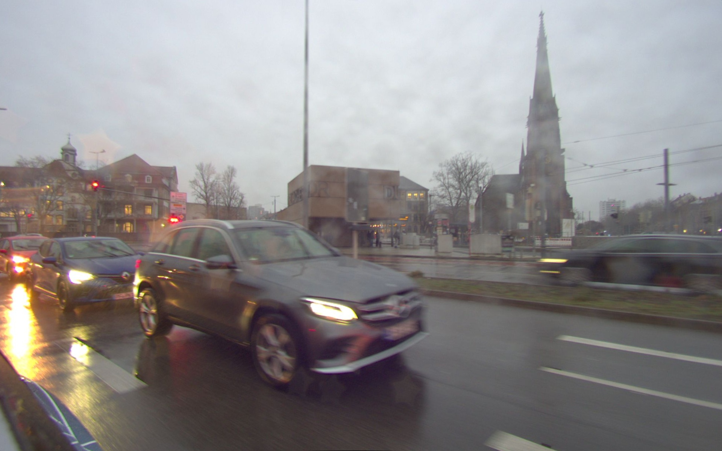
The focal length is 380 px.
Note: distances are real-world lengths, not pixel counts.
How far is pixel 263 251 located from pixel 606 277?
9.09 m

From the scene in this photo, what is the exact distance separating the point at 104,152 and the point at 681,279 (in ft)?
198

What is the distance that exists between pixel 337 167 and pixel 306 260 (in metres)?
31.6

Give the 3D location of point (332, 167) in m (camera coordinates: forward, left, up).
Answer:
(35.31, 2.14, 5.17)

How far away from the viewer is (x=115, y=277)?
746 cm

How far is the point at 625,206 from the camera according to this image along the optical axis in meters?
27.4

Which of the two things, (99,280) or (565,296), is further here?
(565,296)

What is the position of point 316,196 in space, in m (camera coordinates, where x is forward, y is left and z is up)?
(34.61, 3.56, 2.48)

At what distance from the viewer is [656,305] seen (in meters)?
6.76

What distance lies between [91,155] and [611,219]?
60.9 m

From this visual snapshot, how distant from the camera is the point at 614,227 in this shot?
1089 inches

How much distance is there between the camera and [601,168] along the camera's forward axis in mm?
28043

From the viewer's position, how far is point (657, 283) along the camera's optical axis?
29.9ft

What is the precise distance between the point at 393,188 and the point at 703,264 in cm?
2950

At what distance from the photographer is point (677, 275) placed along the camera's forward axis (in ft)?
29.1

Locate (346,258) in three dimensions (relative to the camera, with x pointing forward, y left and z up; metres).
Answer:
(4.93, 0.12, -0.43)

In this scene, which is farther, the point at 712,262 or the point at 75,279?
the point at 712,262

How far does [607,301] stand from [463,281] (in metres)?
4.21

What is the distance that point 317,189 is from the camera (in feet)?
114

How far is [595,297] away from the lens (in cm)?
732

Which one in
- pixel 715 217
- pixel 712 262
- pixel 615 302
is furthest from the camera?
pixel 715 217

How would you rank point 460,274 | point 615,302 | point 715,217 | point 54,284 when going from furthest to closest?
point 715,217, point 460,274, point 54,284, point 615,302

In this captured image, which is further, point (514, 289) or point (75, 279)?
point (514, 289)
